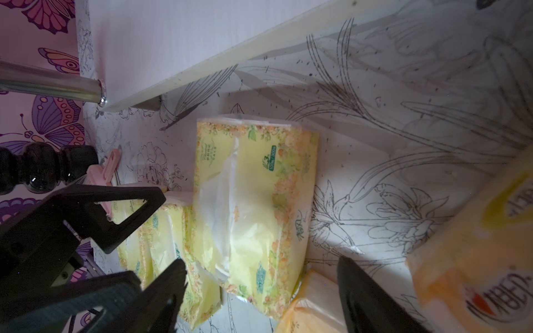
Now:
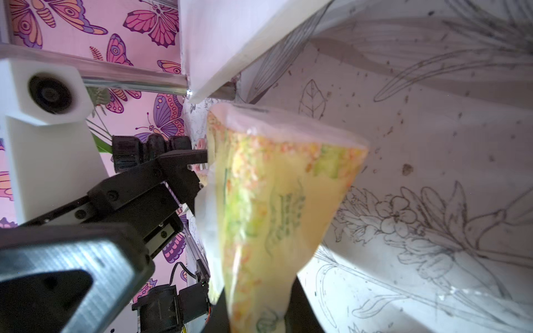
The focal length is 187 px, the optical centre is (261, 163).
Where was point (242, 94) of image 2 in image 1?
[169, 106]
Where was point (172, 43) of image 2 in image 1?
[64, 30]
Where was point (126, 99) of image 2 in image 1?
out of view
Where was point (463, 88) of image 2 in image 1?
[328, 123]
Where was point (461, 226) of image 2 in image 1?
[331, 208]
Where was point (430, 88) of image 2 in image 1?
[312, 121]
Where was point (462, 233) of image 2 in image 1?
[332, 211]
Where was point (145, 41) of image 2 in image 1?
[16, 19]
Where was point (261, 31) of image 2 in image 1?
[195, 65]
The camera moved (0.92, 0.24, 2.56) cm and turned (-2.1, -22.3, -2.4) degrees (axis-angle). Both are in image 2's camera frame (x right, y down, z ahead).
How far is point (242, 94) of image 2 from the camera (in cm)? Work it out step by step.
Same point in image 1: (169, 106)
Lens distortion: small
With the camera's turn undone = (169, 106) rotated by (2.1, 22.3, 2.4) degrees = (250, 102)
Parallax in x = 250 - 242 = 8 px, too small to triangulate
Depth ≈ 26.6 cm
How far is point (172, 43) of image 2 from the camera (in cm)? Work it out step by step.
Same point in image 1: (64, 30)
Lens distortion: small, but non-square pixels can throw off triangulation
Depth ≈ 65.0 cm
